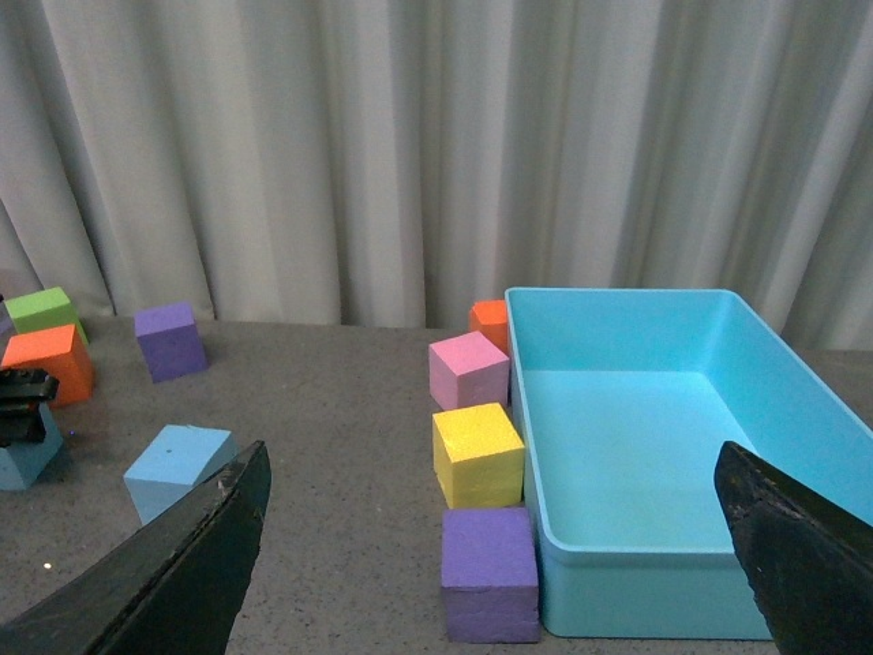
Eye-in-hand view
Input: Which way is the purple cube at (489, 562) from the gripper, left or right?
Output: Right, no doubt.
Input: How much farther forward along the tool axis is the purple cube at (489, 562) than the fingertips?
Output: It's 5.5 inches.
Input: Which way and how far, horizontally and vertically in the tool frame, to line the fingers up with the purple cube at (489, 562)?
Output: The gripper should go 0.9 inches to the right and 8.5 inches down.
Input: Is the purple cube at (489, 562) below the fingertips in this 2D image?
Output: Yes.
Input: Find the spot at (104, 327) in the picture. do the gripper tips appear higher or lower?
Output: The gripper tips are lower in the picture.
